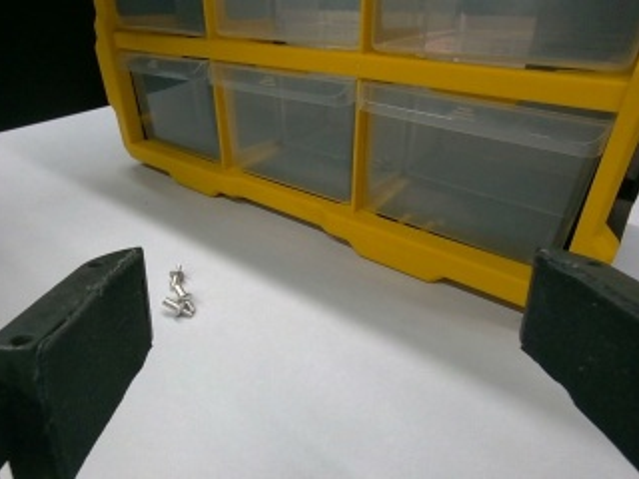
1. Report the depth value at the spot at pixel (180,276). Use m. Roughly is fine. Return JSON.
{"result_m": 0.26}
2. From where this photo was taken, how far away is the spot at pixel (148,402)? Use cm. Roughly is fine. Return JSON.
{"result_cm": 19}
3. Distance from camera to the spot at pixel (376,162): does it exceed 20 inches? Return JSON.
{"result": false}
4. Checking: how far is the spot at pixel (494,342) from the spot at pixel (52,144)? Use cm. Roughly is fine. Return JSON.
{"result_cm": 48}
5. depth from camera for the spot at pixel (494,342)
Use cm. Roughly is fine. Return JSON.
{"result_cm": 21}
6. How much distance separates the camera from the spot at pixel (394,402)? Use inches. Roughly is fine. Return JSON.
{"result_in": 7}
